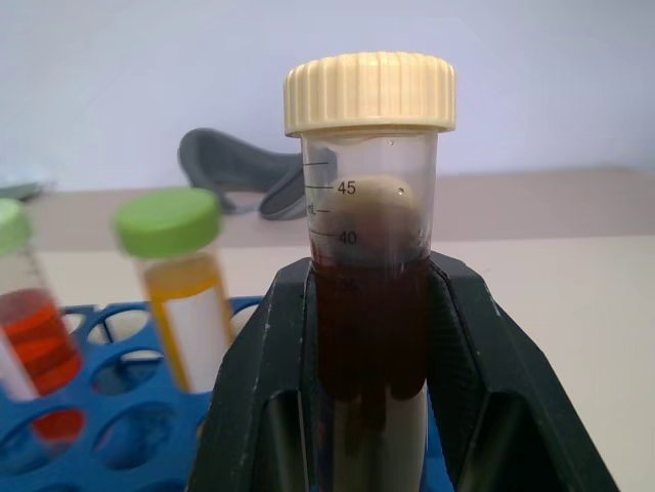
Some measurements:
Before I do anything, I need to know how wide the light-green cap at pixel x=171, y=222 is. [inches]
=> 1.4
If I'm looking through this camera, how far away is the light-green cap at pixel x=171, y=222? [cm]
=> 13.2
